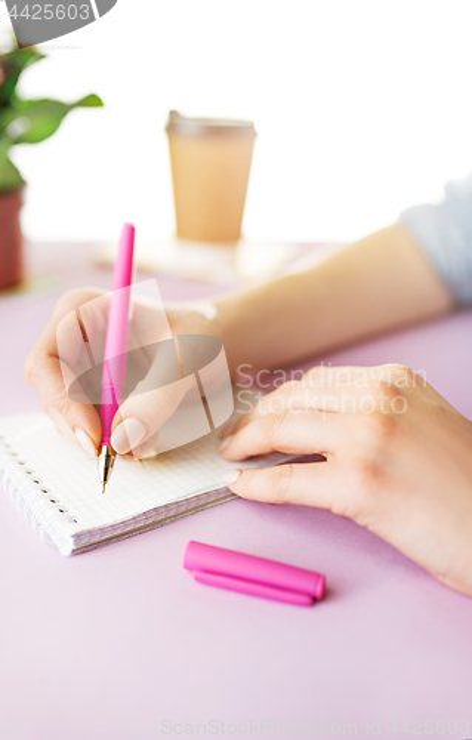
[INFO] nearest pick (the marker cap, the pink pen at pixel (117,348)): marker cap
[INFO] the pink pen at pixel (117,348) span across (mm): 11
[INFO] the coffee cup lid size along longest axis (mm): 74
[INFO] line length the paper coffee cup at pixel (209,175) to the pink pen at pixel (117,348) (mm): 364
